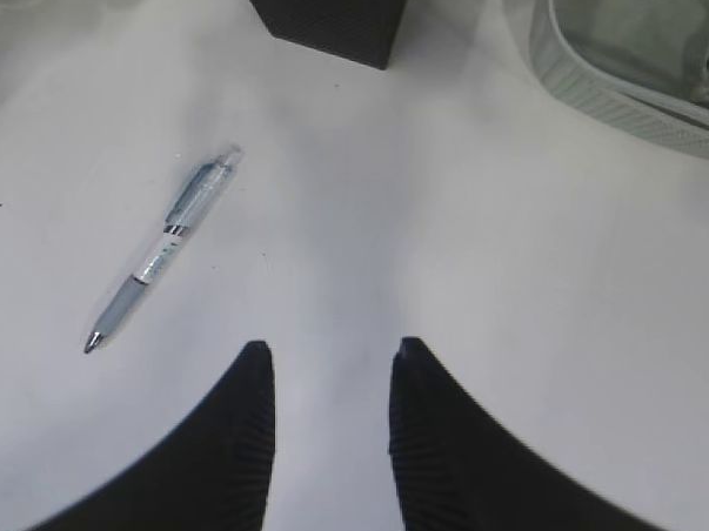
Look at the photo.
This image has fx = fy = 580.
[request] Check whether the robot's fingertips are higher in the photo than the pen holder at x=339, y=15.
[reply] No.
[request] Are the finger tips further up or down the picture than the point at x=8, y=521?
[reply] In the picture, the finger tips appear further up.
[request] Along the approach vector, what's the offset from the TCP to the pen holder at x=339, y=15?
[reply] Around 188 millimetres forward.
